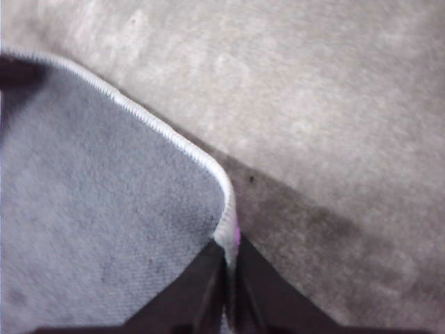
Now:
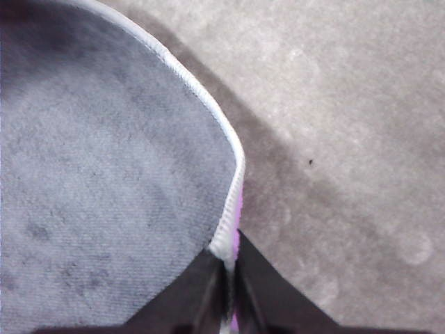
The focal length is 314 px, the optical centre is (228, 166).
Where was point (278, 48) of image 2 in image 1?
[206, 57]
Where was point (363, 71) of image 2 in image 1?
[296, 58]
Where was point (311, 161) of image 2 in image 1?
[253, 177]
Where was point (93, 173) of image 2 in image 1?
[56, 230]
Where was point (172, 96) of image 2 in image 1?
[114, 135]
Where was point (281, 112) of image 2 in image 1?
[216, 127]
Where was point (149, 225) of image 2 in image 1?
[105, 279]
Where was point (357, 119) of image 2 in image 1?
[296, 116]
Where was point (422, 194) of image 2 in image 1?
[389, 195]
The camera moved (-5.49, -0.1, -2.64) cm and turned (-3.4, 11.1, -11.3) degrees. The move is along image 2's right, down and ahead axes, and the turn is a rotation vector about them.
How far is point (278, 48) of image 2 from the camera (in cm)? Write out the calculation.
In image 1: (206, 57)
Lens distortion: small
Corrected for the turn = (206, 57) rotated by (3.4, -11.1, 11.3) degrees = (168, 24)
Disparity in x = 168 − 278 = -110 px
Pixels from centre = 168 − 228 = -60 px
Depth = (focal length × move right − pixels from centre × move ahead) ÷ disparity = (314 × (-5.49) − (-60) × (-2.64)) ÷ (-110) = (-1723.86 − 158.4) ÷ (-110) = -1882.26 ÷ (-110) = 17.1 cm
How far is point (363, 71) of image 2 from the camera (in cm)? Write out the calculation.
In image 1: (296, 58)
Lens distortion: small
Corrected for the turn = (296, 58) rotated by (3.4, -11.1, 11.3) degrees = (257, 50)
Disparity in x = 257 − 363 = -106 px
Pixels from centre = 257 − 228 = 29 px
Depth = (focal length × move right − pixels from centre × move ahead) ÷ disparity = (314 × (-5.49) − 29 × (-2.64)) ÷ (-106) = (-1723.86 − (-76.56)) ÷ (-106) = -1647.3 ÷ (-106) = 15.5 cm
